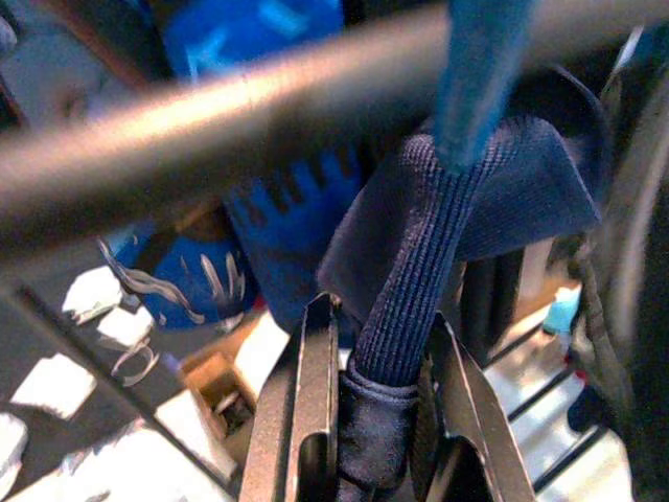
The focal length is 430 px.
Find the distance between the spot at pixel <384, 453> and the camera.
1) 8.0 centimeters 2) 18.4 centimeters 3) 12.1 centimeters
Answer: 1) 8.0 centimeters
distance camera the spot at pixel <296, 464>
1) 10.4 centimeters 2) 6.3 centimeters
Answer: 2) 6.3 centimeters
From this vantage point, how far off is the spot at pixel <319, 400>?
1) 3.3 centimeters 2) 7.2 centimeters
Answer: 2) 7.2 centimeters
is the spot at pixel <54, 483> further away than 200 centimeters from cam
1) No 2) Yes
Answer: 1) No
